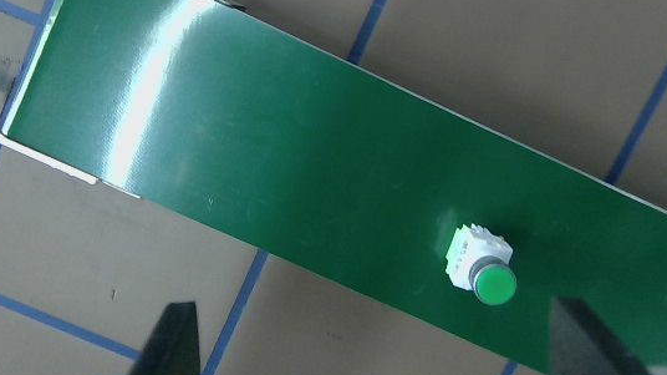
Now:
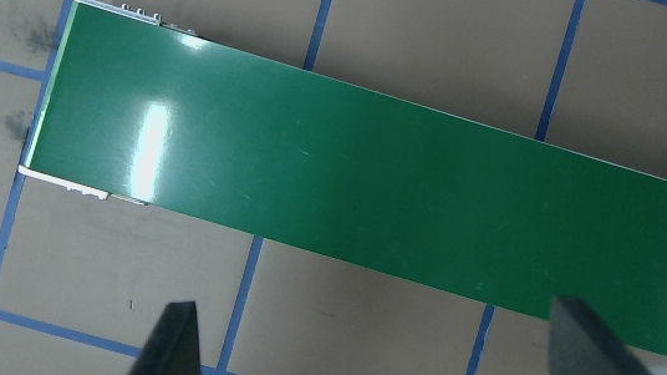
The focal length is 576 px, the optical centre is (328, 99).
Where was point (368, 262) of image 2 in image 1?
[396, 303]
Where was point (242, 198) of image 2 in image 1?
[258, 209]
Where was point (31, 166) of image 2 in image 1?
[10, 135]
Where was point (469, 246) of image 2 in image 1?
[517, 302]
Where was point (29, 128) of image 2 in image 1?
[14, 81]
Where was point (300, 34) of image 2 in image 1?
[351, 14]
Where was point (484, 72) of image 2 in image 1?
[563, 93]
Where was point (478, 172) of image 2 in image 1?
[544, 220]
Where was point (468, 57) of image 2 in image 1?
[548, 72]
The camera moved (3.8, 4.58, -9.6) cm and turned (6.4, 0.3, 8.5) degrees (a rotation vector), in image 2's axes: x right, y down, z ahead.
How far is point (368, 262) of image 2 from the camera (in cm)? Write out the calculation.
Same point in image 1: (396, 303)
Lens distortion: small
Without the rotation = (396, 303) rotated by (-6.4, -0.3, -8.5) degrees = (432, 365)
Shift in y = 365 - 262 = 103 px
Pixels from centre = 365 - 99 = 266 px
Depth = (focal length · move down - pixels from centre · move ahead) / shift = (576 · 4.58 - 266 · (-9.6)) / 103 = (2638.08 - (-2553.6)) / 103 = 5191.68 / 103 = 50.4 cm
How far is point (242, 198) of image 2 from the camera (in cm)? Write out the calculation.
Same point in image 1: (258, 209)
Lens distortion: small
Without the rotation = (258, 209) rotated by (-6.4, -0.3, -8.5) degrees = (275, 287)
Shift in y = 287 - 198 = 89 px
Pixels from centre = 287 - 99 = 188 px
Depth = (focal length · move down - pixels from centre · move ahead) / shift = (576 · 4.58 - 188 · (-9.6)) / 89 = (2638.08 - (-1804.8)) / 89 = 4442.88 / 89 = 49.9 cm
